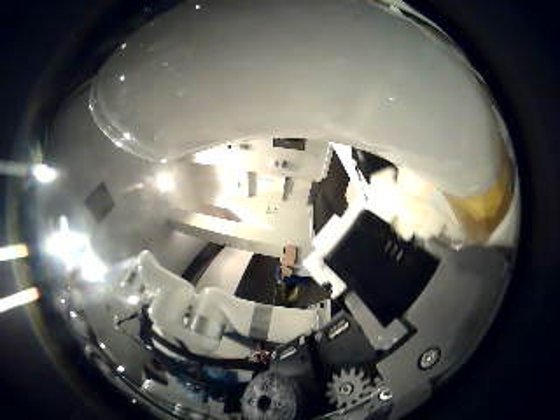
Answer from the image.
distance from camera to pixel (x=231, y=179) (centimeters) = 357
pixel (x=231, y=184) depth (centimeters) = 366
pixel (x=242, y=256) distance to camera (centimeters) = 423
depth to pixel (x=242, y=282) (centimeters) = 356
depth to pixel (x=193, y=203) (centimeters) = 380
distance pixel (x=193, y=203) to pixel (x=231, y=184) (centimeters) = 149
